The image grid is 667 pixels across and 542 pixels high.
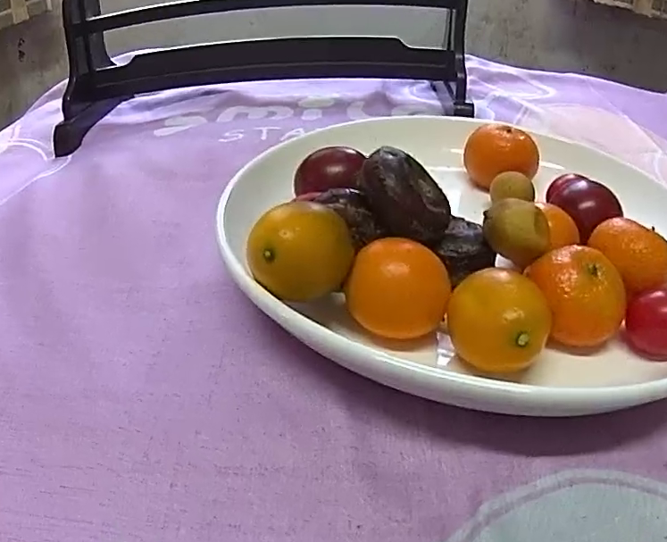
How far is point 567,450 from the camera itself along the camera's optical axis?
0.559 feet

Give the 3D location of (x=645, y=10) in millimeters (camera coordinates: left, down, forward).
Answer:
(-514, -494, 775)

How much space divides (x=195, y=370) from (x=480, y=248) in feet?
0.410

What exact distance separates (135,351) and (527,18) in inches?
41.52

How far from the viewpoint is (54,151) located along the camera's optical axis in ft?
1.466

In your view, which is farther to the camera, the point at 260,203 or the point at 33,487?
the point at 260,203

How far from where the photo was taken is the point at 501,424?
0.181 metres

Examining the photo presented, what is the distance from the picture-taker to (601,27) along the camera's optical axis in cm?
96.6

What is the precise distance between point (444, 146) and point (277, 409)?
22.2cm

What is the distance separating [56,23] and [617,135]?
1.106 metres

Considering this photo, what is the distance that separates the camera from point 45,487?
0.531 feet

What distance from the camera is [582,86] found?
529 mm

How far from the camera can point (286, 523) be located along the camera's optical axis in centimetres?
15.2

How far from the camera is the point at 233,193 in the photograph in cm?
25.8

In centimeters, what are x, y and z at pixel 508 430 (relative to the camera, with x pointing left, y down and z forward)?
(-6.1, 5.4, 17.8)

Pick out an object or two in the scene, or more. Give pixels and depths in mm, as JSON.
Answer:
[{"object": "small red tomato", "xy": [657, 321], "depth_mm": 189}, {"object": "purple cloth", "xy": [29, 387], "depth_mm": 201}]

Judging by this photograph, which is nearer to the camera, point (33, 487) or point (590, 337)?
point (33, 487)

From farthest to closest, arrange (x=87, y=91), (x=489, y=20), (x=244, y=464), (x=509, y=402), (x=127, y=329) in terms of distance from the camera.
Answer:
(x=489, y=20) > (x=87, y=91) > (x=127, y=329) > (x=244, y=464) > (x=509, y=402)
